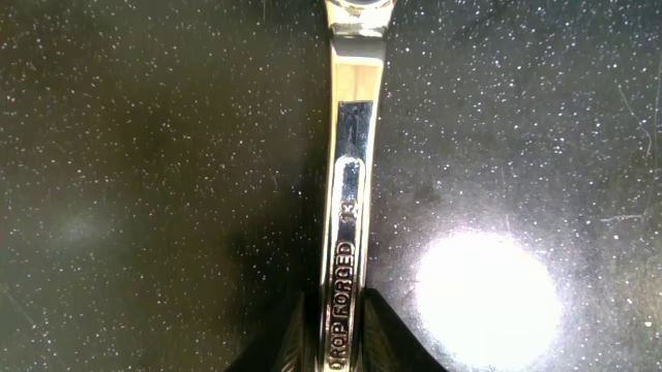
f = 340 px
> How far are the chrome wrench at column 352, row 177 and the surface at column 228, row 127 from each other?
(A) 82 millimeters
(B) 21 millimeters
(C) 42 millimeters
C
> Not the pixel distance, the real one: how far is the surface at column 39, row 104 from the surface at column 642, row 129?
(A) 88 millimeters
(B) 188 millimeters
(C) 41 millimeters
B
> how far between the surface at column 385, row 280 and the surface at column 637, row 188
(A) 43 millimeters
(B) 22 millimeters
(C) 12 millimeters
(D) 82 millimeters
D
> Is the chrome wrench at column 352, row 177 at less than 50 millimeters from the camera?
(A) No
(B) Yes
A
